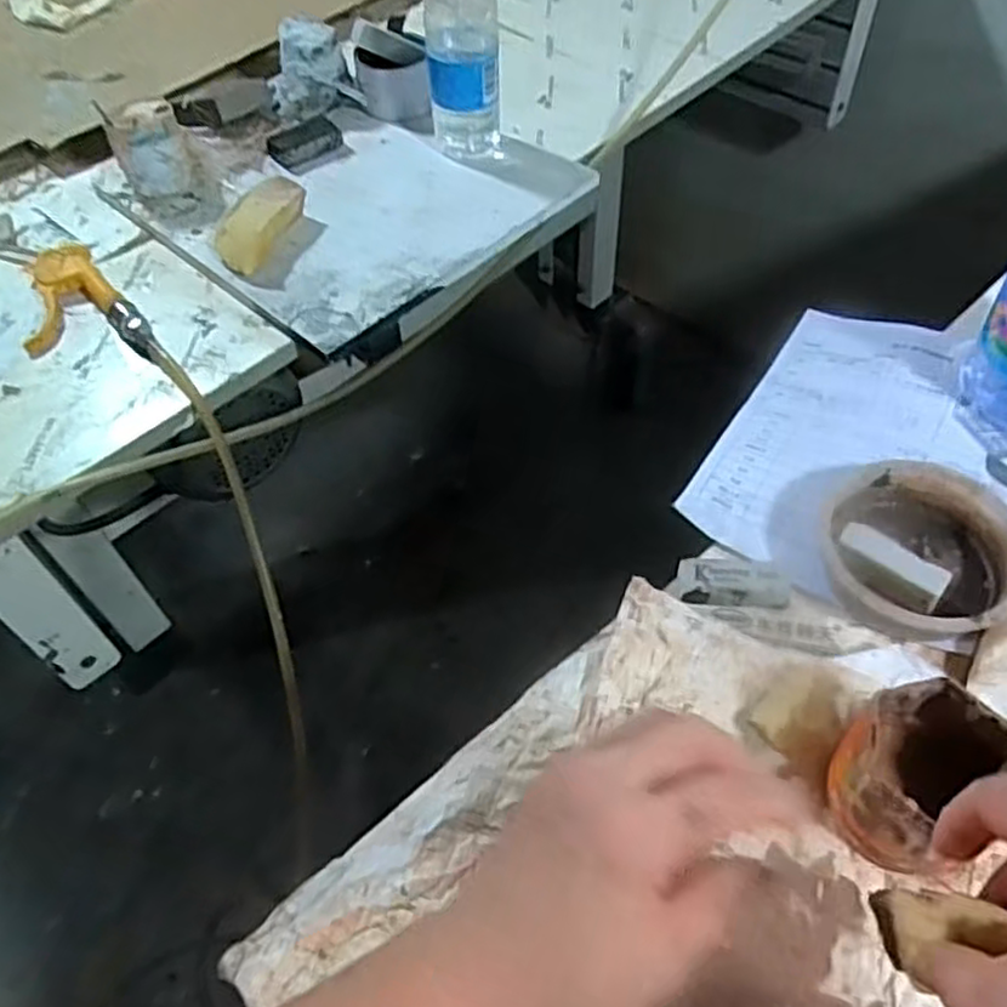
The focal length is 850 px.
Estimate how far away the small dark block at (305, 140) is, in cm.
85.3
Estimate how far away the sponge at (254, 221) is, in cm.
76.1
